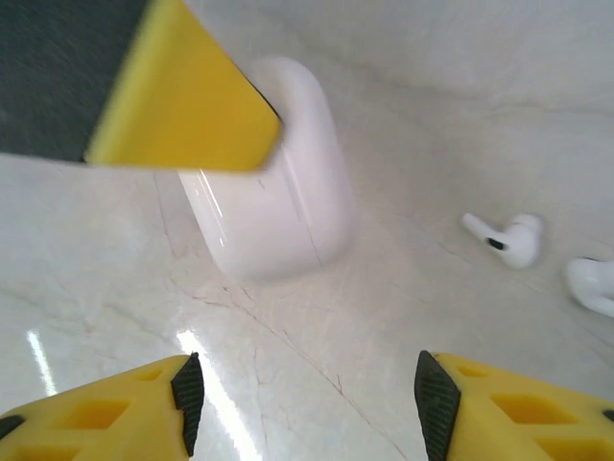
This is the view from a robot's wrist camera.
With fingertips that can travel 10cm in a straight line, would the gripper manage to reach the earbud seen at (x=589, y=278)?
no

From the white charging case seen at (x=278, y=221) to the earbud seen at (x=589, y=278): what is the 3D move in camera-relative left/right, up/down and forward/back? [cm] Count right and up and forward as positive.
(11.8, -2.1, 4.9)

